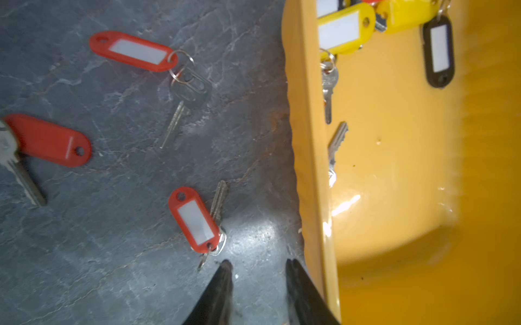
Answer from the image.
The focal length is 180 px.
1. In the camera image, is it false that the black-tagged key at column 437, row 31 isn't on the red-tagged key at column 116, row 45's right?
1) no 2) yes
2) yes
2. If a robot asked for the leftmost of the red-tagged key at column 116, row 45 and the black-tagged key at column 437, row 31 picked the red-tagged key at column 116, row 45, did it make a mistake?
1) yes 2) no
2) no
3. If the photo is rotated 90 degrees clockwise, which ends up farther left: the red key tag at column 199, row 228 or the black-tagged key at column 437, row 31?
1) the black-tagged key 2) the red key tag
2) the red key tag
